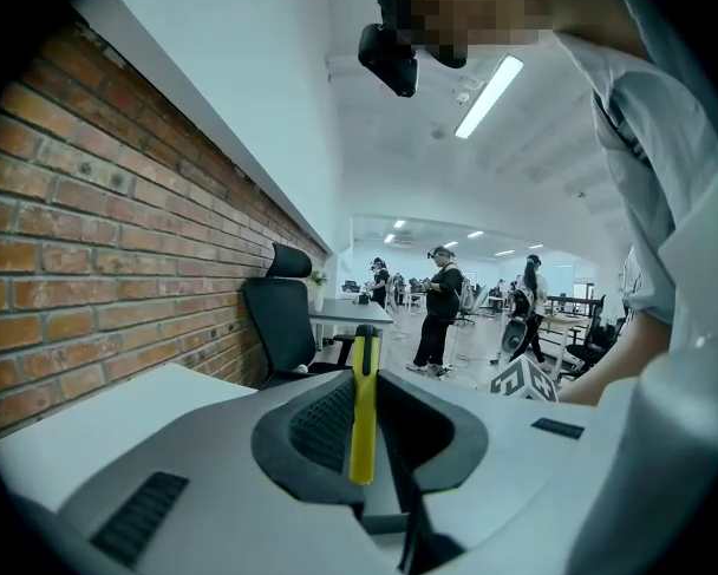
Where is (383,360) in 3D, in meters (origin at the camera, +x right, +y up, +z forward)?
(0.193, -0.592, 1.374)

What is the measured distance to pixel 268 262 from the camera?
1.01 metres

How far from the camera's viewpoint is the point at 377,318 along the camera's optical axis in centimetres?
142.0

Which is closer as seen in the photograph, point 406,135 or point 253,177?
point 253,177

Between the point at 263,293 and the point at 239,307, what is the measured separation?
0.14 m

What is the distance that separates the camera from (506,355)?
2102 mm

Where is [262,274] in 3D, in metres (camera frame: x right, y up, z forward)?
(-0.547, 0.073, 0.947)

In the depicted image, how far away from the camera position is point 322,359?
2.30 metres

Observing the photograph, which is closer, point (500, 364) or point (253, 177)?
point (253, 177)

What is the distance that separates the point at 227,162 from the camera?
0.52 m

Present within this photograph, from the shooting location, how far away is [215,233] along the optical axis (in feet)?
1.82

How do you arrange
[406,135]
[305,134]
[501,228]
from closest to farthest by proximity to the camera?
1. [305,134]
2. [406,135]
3. [501,228]

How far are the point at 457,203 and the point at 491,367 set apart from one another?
2787mm

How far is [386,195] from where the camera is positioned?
285.2 centimetres

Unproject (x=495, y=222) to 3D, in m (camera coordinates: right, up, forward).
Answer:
(2.658, 1.272, 2.860)

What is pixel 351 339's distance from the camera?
1.19 metres

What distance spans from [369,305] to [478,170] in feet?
11.16

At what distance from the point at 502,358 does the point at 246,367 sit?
10.479ft

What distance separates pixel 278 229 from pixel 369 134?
2.39m

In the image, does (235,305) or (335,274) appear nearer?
(235,305)

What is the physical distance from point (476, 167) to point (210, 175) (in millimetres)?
4112

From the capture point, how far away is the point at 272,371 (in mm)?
780

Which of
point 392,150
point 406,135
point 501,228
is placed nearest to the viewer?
point 406,135
